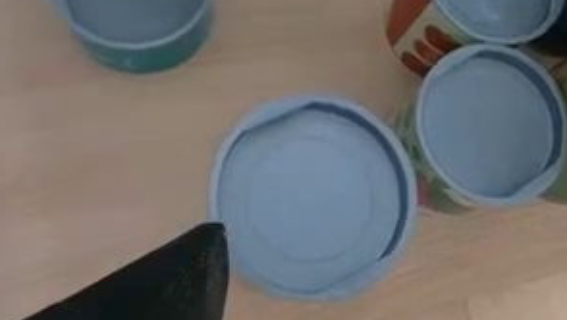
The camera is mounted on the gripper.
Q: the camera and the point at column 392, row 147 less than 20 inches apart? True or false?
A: True.
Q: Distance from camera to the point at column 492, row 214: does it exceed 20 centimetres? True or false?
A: True.
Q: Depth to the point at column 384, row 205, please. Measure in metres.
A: Roughly 0.196 metres from the viewpoint.
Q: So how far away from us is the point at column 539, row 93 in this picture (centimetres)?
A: That's 24.1 centimetres.
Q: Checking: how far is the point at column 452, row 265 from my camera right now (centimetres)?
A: It's roughly 27.4 centimetres from the lens.
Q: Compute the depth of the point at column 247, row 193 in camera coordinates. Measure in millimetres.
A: Close to 192 millimetres.
